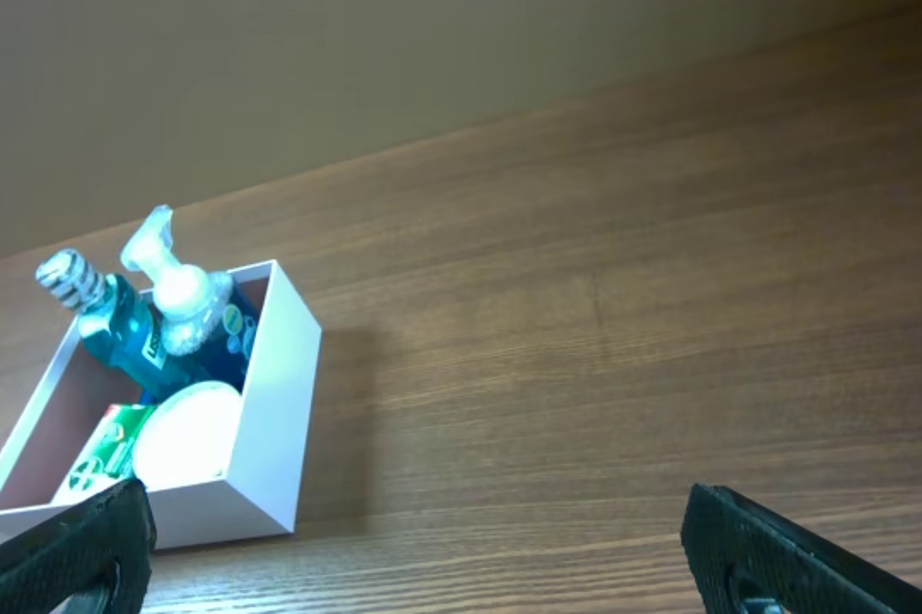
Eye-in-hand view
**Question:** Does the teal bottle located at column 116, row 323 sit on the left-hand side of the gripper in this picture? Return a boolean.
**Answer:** true

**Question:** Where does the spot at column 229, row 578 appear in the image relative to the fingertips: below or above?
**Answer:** below

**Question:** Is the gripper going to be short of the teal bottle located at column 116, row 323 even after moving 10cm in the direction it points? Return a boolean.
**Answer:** true

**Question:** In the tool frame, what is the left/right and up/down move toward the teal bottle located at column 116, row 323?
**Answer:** left 22.6cm, down 10.3cm

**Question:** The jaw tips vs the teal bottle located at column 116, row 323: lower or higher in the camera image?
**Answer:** lower

